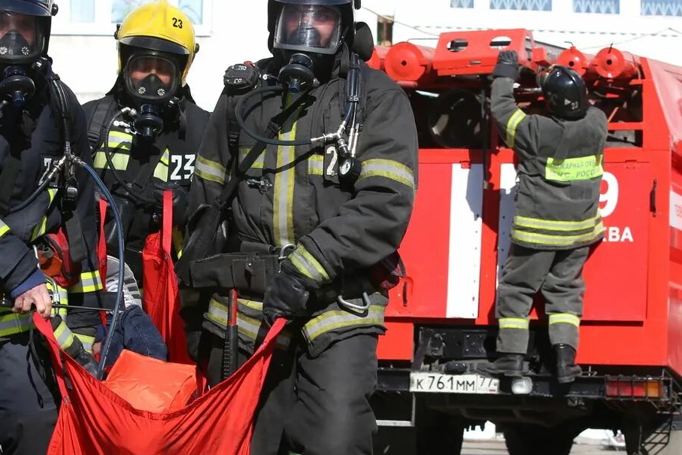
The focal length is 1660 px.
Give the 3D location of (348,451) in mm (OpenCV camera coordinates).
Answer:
(25, 725, 5369)

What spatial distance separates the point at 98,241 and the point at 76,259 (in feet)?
0.85

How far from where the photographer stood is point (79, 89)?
19.4 meters

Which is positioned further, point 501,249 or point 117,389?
point 501,249

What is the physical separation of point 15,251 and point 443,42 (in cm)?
604

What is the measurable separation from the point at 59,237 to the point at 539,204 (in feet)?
17.1

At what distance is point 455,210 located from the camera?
430 inches

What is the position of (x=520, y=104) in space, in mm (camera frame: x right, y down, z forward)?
(1198, -817, 11221)

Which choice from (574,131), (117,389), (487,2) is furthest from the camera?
(487,2)

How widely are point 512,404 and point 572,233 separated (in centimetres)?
128

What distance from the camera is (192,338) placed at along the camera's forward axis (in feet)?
19.4

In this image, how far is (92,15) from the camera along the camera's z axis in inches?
774

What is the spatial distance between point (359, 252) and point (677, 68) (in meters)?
6.65

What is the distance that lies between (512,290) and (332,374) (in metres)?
5.20

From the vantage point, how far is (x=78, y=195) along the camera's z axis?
5.70 m

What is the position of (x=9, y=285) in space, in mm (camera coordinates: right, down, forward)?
(-1040, 181, 5173)

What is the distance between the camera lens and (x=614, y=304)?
1059cm

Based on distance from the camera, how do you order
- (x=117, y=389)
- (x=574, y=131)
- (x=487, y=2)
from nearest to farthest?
(x=117, y=389) → (x=574, y=131) → (x=487, y=2)

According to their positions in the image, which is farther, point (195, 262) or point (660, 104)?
point (660, 104)

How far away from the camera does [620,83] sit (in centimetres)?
1081

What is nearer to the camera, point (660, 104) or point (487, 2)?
point (660, 104)

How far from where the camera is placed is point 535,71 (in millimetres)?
10736

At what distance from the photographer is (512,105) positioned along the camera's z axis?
1037 centimetres
